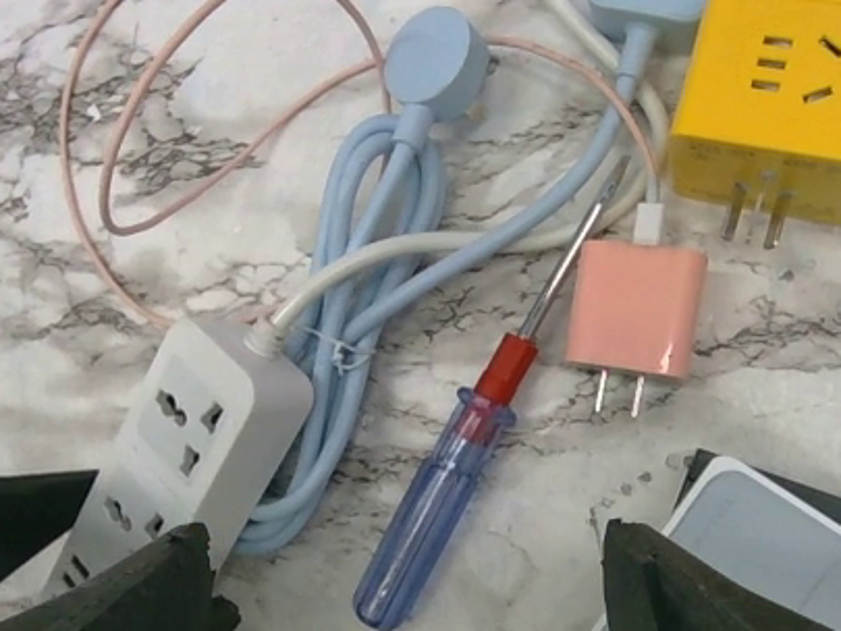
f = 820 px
1. If the white power strip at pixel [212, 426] is the target, which direction of camera turn would correct the aim, left or right?
A: right
B: left
B
2. Would turning the camera right swing it away from or toward the white power strip?
A: away from
B: toward
A
